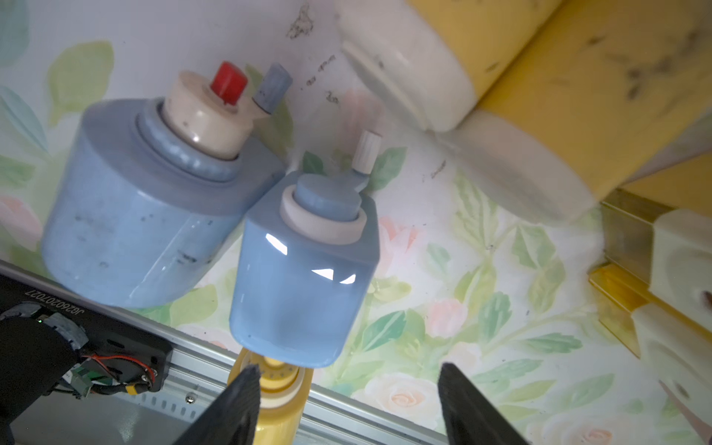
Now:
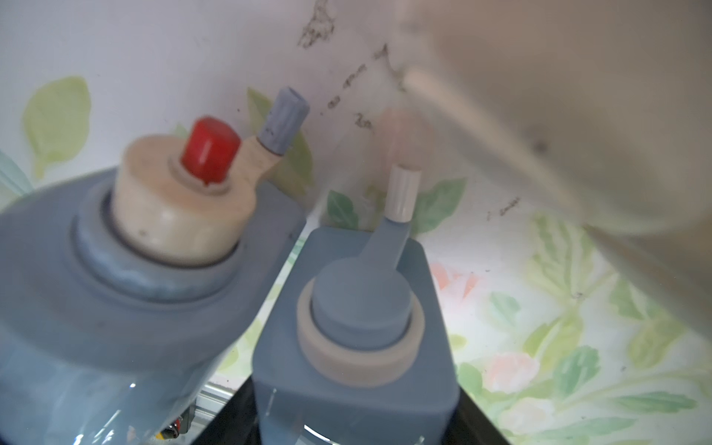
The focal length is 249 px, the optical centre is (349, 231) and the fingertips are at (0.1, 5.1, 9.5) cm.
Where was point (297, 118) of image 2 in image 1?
[283, 85]
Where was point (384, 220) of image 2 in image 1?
[350, 171]
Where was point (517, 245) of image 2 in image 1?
[444, 203]
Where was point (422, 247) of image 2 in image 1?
[374, 202]
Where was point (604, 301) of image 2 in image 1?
[509, 252]
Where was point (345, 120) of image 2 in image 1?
[319, 95]
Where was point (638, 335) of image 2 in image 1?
[534, 281]
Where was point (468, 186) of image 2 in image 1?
[408, 153]
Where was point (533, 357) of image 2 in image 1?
[462, 303]
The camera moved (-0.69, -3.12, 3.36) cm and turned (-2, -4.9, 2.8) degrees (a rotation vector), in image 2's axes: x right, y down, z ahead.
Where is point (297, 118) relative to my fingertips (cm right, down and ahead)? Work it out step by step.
In image 1: (283, 85)
Lens distortion: small, but non-square pixels can throw off triangulation
Estimated depth ~ 9.3 cm
Right of the camera ~ -2.0 cm
Down from the camera ~ -3.9 cm
From the fingertips = (right, down, depth) - fingertips = (-2.0, -3.9, 9.3) - (0.1, 5.1, 9.5) = (-2.1, -9.0, -0.2) cm
Between the fingers? no
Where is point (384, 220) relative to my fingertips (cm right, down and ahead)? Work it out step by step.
In image 1: (350, 171)
Lens distortion: small, but non-square pixels can throw off triangulation
Estimated depth ~ 10.8 cm
Right of the camera = (x - centre x) * depth / focal length = (384 - 349) * 10.8 / 249 = 1.5 cm
Down from the camera = (y - centre y) * depth / focal length = (220 - 231) * 10.8 / 249 = -0.5 cm
From the fingertips = (right, down, depth) - fingertips = (1.5, -0.5, 10.8) - (0.1, 5.1, 9.5) = (1.4, -5.6, 1.3) cm
Between the fingers? no
